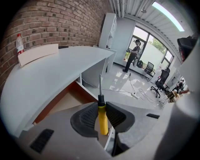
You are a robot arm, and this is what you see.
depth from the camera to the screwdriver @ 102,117 3.8 inches
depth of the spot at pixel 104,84 46.4 inches
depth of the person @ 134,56 68.2 inches
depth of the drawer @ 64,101 9.1 inches
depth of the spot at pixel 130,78 71.1 inches
